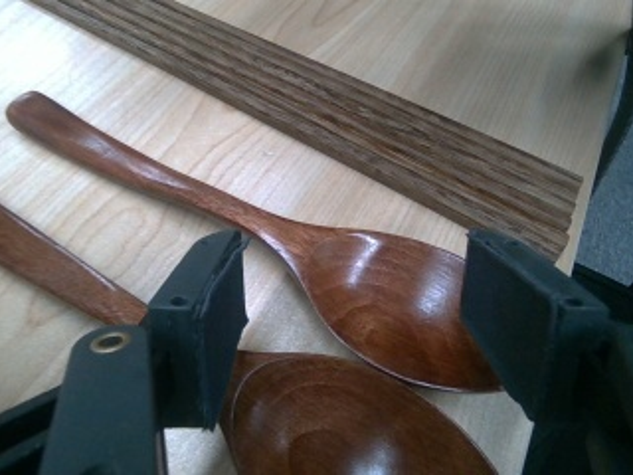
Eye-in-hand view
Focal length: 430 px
Query: Give me the range from the camera to the spot at [194, 303].
Result: 3 in
Query: How far is the spot at [305, 220] from where the picture was taken?
Result: 6 in
Query: What is the depth value of the spot at [592, 232]?
Result: 34 in
Query: By how much does the camera's distance to the spot at [123, 70] exceed its distance to the spot at [343, 329]?
Result: 2 in
Query: what is distance of the spot at [54, 371] to the camera
Result: 4 in
